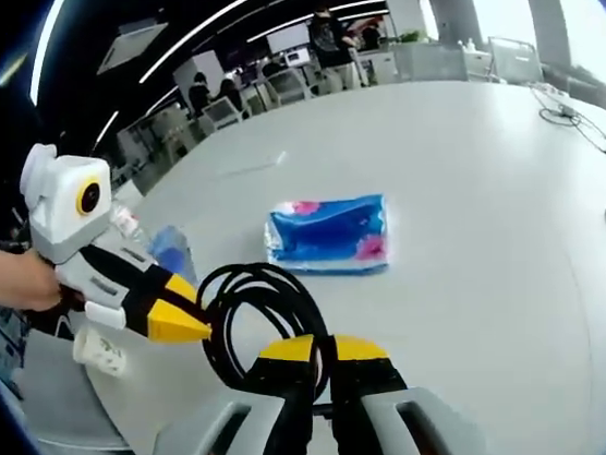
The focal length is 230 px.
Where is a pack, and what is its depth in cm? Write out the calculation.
Pixel: (328, 232)
Endpoints: (265, 238), (386, 233)
Apparent size = sqrt((386 - 265)**2 + (238 - 233)**2) = 121 px
Actual size ~ 13.3 cm
Depth = focal length * actual size / apparent size = 230 * 13.3 / 121 = 25.3 cm
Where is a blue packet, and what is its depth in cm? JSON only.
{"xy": [170, 249], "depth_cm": 34.9}
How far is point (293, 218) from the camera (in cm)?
25.9
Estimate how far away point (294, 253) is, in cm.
25.8
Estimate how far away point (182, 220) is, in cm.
44.3
